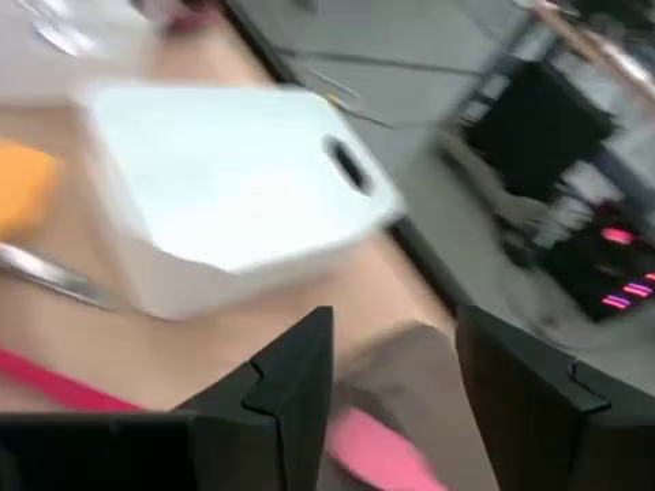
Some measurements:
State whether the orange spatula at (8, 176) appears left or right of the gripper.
left
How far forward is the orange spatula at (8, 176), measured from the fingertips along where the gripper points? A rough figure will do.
~17 cm
